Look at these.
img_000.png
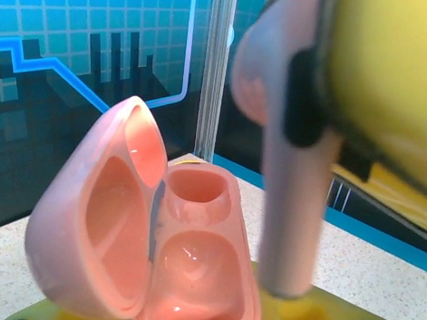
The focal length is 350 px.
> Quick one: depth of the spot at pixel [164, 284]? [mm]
66mm
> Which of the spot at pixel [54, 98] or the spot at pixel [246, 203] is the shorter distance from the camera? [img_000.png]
The spot at pixel [54, 98]
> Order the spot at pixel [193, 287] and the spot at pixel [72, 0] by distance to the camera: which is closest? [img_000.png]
The spot at pixel [193, 287]
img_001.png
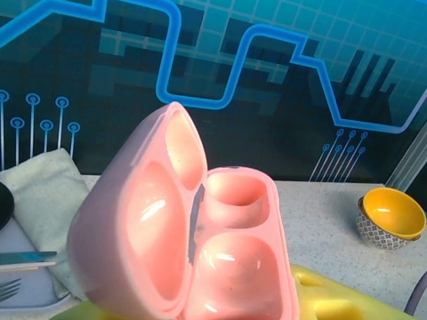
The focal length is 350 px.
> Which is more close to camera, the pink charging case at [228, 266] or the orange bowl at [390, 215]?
The pink charging case
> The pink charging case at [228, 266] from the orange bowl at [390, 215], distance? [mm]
665mm
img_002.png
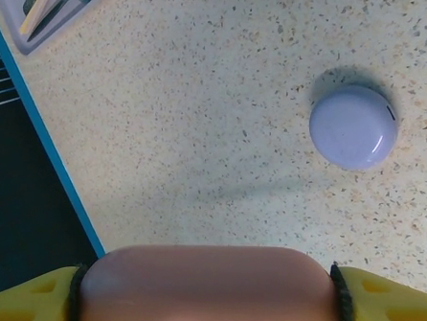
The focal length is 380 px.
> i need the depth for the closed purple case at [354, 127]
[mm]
207mm
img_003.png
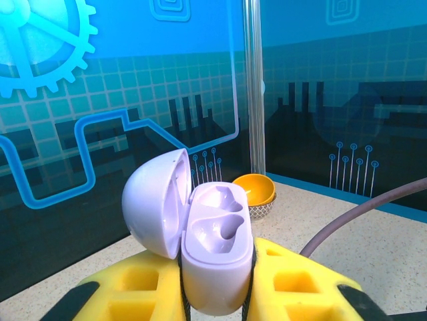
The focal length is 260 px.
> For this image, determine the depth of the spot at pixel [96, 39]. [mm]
513mm
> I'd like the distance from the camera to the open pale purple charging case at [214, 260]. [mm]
64mm
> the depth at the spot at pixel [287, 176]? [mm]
878mm
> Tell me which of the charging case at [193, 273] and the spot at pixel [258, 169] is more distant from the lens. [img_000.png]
The spot at pixel [258, 169]
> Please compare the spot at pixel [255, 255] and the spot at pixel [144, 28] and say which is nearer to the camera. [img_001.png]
The spot at pixel [255, 255]
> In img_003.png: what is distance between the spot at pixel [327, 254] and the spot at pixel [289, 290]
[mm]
499mm
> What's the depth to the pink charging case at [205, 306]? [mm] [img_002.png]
74mm
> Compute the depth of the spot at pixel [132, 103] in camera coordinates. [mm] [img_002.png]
384mm
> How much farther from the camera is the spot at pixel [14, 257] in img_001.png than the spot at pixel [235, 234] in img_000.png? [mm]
328mm
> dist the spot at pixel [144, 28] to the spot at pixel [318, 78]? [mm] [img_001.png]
325mm
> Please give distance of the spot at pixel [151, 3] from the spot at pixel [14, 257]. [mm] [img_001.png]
358mm
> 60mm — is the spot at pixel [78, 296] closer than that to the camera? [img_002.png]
No
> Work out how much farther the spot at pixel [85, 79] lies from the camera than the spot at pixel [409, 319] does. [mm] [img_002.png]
364mm
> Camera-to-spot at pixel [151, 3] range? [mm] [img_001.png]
467mm
